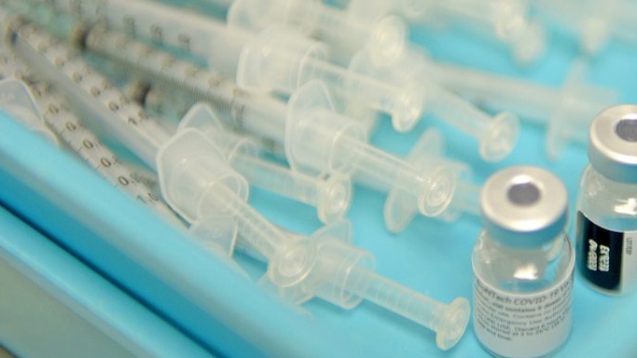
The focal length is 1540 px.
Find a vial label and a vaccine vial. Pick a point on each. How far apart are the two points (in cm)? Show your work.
Vial label: at (522, 320), depth ≈ 25.3 cm
Vaccine vial: at (523, 266), depth ≈ 25.4 cm
Difference across the image ≈ 0.9 cm
Depth difference = 25.4 - 25.3 = 0.1 cm
Distance = √(difference across the image² + depth difference²) = √(0.9² + 0.1²) = 0.9 cm
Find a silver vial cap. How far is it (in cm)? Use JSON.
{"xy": [630, 144], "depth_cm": 25.1}
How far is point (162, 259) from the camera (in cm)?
22.7
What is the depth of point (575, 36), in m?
0.32
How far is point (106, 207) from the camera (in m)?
0.23
